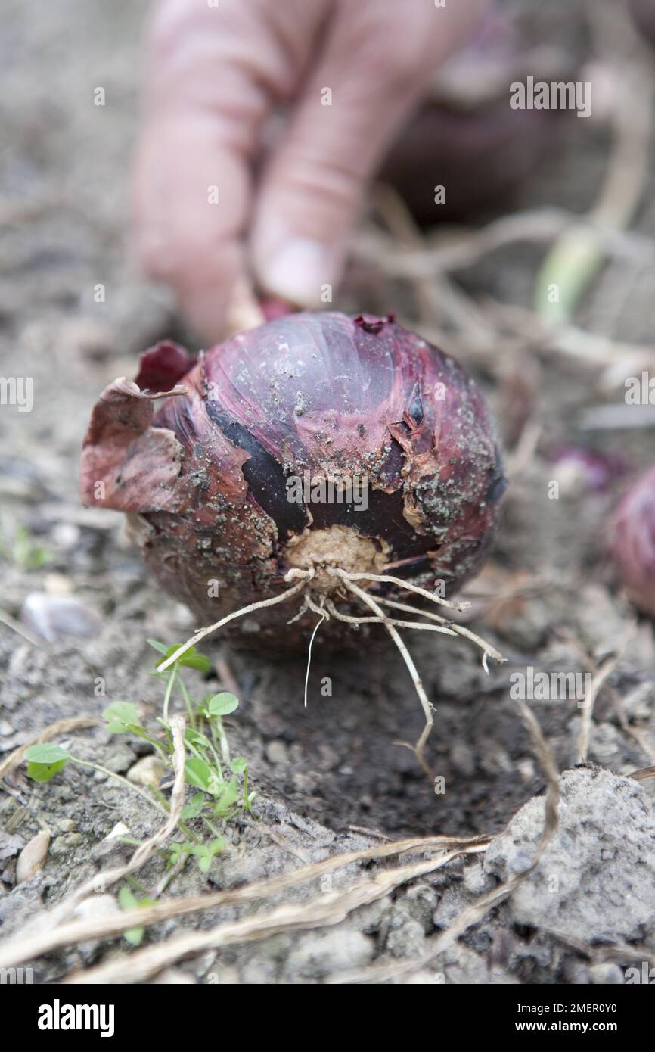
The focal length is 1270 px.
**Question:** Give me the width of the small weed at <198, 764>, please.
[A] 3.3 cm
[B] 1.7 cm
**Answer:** [A] 3.3 cm

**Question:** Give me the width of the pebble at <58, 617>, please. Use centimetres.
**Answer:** 0.9 cm

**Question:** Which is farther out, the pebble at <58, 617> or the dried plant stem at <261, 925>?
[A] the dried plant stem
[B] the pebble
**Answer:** [B] the pebble

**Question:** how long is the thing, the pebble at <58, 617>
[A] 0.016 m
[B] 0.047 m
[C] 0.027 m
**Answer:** [A] 0.016 m

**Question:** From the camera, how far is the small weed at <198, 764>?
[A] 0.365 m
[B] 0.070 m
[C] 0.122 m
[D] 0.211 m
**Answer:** [D] 0.211 m

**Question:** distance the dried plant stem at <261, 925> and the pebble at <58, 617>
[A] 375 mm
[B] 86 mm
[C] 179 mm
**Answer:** [B] 86 mm

